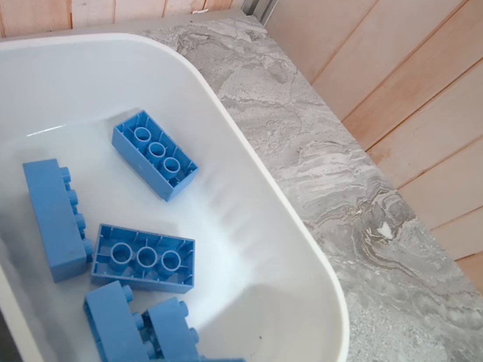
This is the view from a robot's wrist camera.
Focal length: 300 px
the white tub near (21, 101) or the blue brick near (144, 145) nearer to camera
the white tub

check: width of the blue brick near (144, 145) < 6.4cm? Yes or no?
yes

